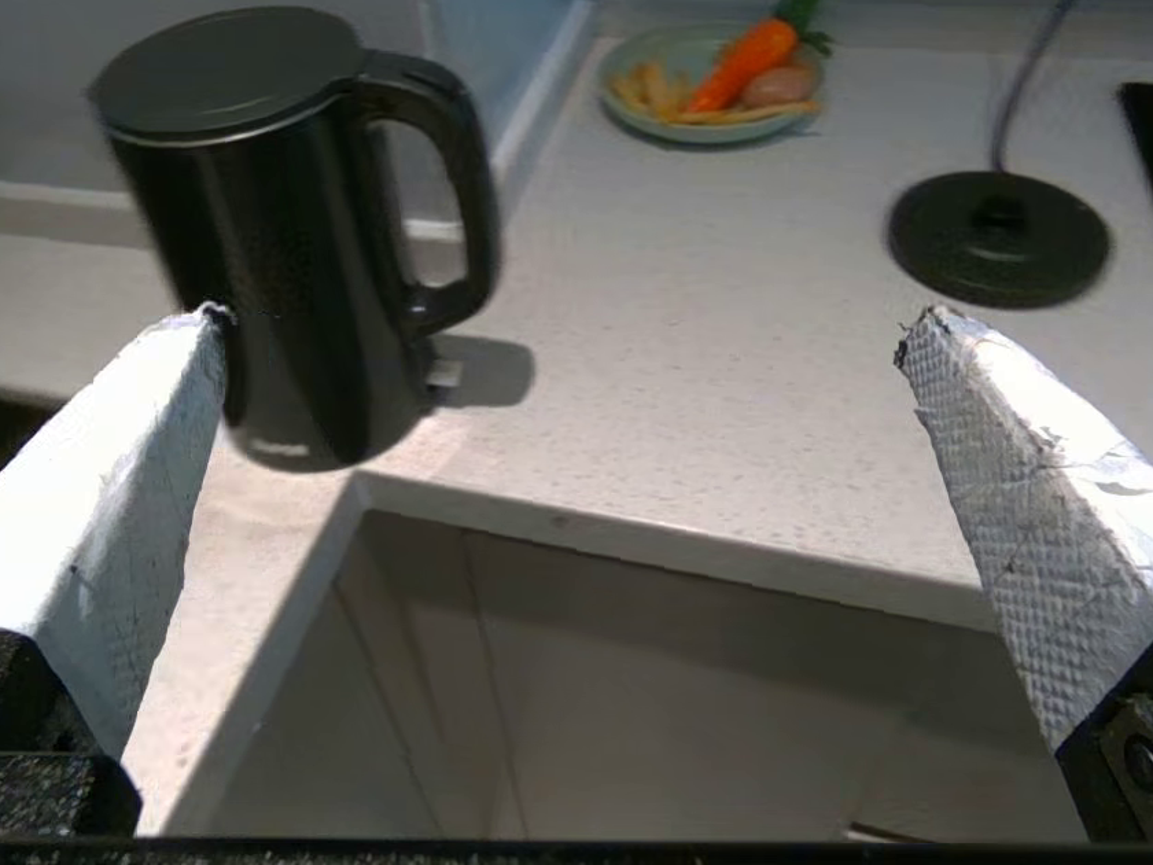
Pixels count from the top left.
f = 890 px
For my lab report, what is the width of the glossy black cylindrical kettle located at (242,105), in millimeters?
175 mm
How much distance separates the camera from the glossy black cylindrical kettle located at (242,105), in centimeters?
39.8 cm
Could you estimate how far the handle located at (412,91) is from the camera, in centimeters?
40.2 cm
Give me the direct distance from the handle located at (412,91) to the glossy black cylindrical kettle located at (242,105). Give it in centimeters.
7.7 cm
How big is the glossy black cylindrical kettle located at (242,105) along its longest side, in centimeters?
24.9 cm
